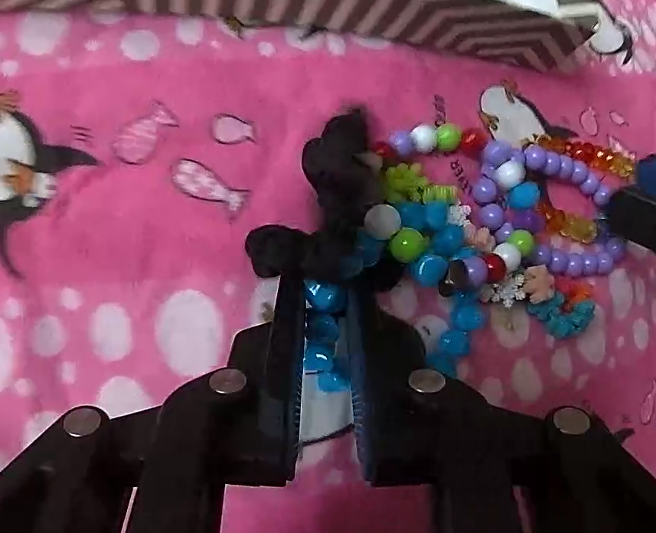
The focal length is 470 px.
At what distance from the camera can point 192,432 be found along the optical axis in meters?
0.067

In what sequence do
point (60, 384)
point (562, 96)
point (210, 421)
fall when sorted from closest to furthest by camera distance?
point (210, 421)
point (60, 384)
point (562, 96)

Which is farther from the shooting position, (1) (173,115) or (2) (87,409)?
(1) (173,115)

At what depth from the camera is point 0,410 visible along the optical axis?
0.107 metres

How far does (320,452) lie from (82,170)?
0.353ft

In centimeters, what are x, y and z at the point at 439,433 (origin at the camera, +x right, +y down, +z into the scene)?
(1.7, 2.6, 6.9)

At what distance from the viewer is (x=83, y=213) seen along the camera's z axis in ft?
0.400

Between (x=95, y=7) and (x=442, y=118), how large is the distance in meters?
0.130

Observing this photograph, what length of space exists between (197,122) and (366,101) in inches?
2.30

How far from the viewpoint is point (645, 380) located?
178mm

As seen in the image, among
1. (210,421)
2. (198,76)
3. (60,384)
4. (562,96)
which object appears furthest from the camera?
(562,96)

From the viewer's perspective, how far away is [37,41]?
12.1cm

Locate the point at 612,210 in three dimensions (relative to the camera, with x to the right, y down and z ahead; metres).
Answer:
(0.103, -0.016, 0.148)

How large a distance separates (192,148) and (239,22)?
5.0 cm

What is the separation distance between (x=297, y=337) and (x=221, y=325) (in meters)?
0.044

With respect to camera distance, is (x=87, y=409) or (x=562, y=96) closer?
(x=87, y=409)

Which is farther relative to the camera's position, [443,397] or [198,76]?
[198,76]

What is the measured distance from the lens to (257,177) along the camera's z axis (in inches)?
5.49

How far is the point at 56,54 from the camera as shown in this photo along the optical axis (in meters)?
0.123

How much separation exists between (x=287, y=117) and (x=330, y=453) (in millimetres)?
105

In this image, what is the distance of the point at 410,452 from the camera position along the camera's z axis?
70 mm

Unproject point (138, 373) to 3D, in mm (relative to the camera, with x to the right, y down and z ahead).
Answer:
(-52, 31, 122)

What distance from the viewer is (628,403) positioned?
0.172 meters
